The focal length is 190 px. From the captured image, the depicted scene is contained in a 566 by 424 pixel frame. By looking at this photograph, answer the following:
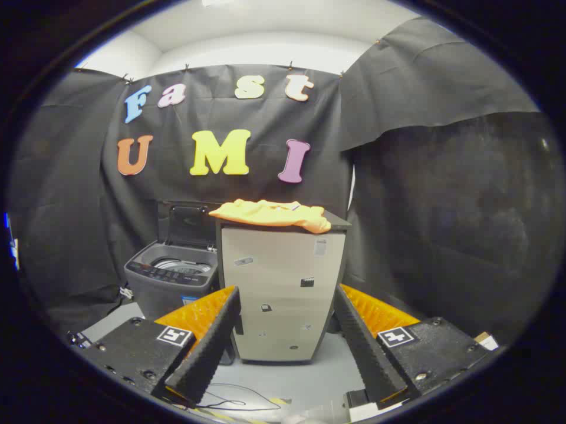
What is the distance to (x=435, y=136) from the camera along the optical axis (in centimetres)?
48.9

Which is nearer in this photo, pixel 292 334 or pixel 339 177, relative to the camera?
pixel 292 334

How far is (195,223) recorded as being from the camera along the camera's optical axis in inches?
31.49

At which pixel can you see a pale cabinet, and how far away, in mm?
(281, 295), 549 mm

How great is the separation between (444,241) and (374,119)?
2.338 feet

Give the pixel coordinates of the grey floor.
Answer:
(286, 383)

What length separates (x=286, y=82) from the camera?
0.998m

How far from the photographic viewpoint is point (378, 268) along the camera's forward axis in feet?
2.837

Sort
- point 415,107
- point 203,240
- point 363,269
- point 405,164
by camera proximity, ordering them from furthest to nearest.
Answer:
point 363,269
point 203,240
point 405,164
point 415,107

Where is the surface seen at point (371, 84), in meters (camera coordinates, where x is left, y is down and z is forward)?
(-0.463, -0.796, 0.704)

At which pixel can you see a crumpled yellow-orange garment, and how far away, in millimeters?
(271,213), 576 millimeters

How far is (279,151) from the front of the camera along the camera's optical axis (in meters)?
1.088

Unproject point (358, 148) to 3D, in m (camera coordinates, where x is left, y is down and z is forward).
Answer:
(-0.444, -0.440, 1.012)

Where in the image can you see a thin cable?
(230,401)

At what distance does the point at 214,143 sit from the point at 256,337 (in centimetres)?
116.7

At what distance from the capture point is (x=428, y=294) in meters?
0.529

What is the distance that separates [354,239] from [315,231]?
685 mm

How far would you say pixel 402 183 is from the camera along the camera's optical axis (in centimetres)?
71.1

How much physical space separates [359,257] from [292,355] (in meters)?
0.736

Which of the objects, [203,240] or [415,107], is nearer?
[415,107]

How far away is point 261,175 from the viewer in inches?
43.49

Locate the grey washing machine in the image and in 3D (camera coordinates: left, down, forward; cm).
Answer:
[172,282], at (37.4, 27.0, 51.4)
